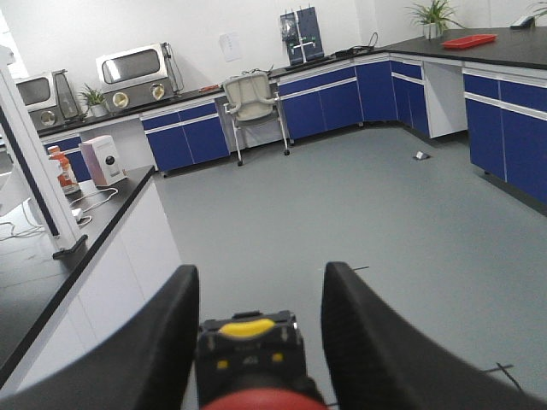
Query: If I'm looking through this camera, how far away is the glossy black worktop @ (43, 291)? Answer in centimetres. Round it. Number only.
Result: 93
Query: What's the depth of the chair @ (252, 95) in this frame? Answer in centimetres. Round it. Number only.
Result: 407
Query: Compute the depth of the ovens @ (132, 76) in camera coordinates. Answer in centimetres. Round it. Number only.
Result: 445
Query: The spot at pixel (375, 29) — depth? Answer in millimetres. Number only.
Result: 4168
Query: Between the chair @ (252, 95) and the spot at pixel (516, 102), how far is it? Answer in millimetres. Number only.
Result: 2457
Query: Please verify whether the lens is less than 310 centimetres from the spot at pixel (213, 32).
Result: no
